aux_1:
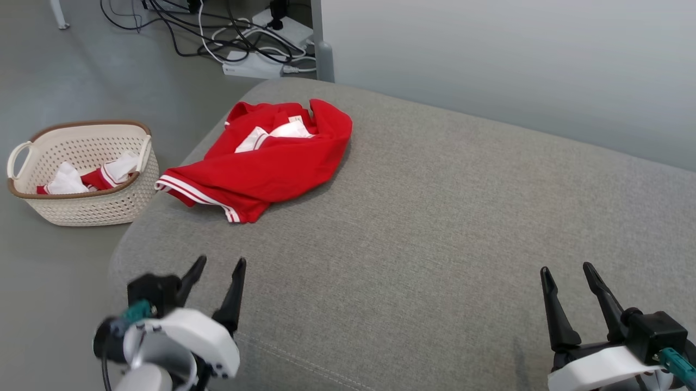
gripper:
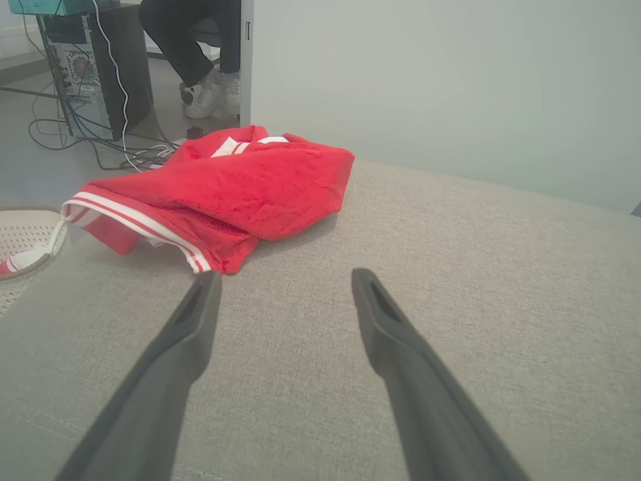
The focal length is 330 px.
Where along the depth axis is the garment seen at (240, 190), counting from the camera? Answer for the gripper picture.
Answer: 0.276 meters
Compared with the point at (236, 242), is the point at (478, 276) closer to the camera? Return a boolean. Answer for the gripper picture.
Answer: false
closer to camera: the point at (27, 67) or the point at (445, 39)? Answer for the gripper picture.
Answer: the point at (445, 39)
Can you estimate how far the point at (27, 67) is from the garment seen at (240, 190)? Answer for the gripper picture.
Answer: 2.834 meters
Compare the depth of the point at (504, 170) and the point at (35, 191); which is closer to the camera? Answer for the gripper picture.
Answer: the point at (504, 170)
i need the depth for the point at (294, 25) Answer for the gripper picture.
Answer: 0.728 meters
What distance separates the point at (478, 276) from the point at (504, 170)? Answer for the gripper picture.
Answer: 0.615 meters
